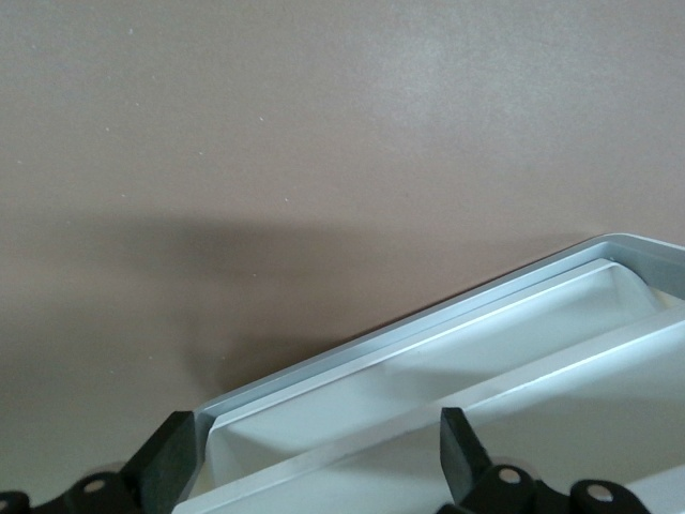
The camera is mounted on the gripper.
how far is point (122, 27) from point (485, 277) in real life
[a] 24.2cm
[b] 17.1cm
[a] 24.2cm
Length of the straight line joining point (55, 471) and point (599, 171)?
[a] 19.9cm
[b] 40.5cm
[b] 40.5cm
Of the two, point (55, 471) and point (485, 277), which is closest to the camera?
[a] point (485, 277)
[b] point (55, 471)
[a] point (485, 277)
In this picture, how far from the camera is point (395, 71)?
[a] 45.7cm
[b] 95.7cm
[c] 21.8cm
[c] 21.8cm
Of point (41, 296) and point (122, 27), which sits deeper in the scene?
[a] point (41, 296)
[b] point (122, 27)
[a] point (41, 296)
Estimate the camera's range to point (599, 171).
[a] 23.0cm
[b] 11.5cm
[a] 23.0cm
